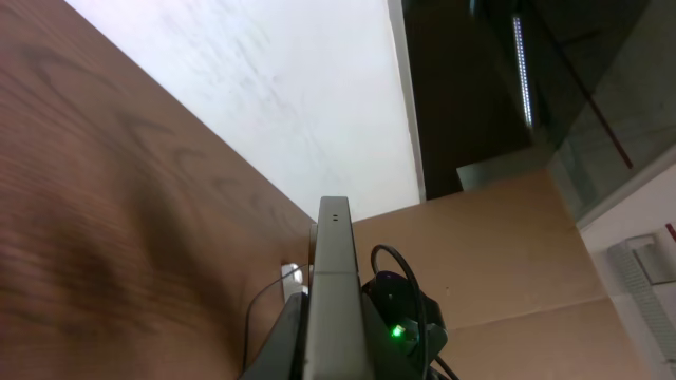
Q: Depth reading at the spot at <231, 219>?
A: Roughly 62.1 cm from the viewpoint.
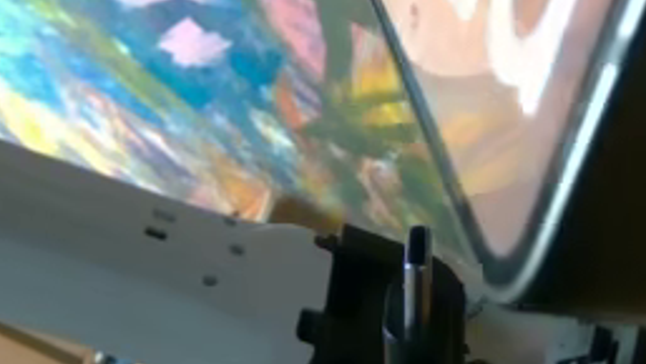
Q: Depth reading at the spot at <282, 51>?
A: Roughly 120.8 cm from the viewpoint.
